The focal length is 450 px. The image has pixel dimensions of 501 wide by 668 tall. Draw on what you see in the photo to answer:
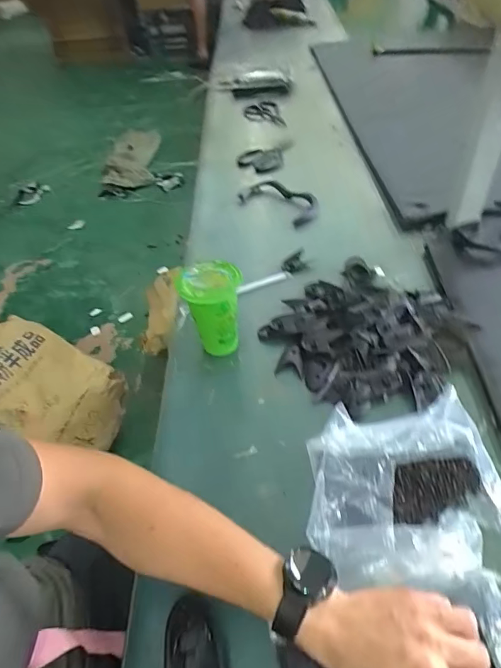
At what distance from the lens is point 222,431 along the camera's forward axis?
1.925 ft

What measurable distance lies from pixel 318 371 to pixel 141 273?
152.1 centimetres

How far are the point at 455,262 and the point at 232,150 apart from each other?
2.113 ft

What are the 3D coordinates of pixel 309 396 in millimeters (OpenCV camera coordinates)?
(81, 86, 613)

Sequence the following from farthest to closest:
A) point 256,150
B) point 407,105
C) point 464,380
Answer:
point 407,105 → point 256,150 → point 464,380

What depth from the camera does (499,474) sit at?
1.669ft

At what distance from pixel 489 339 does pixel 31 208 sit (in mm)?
2295

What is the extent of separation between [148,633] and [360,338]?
450mm

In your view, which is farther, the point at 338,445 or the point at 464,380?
the point at 464,380

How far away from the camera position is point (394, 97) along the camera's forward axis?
58.70 inches

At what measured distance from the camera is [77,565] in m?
0.578

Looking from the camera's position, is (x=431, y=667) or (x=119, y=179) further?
(x=119, y=179)

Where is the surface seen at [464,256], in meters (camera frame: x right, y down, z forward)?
(0.370, -0.134, 0.772)

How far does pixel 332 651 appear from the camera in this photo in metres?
0.363

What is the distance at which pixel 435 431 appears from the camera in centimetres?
52.7

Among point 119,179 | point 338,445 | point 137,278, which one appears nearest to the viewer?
point 338,445

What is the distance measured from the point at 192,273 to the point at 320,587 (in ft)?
1.336

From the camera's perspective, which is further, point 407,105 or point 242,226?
point 407,105

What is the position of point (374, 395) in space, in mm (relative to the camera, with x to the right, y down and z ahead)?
(168, 83, 605)

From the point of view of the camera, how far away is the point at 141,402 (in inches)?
59.22

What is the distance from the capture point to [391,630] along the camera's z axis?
0.356 metres

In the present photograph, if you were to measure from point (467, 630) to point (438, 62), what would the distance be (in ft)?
5.194

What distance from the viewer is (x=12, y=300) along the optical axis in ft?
6.141
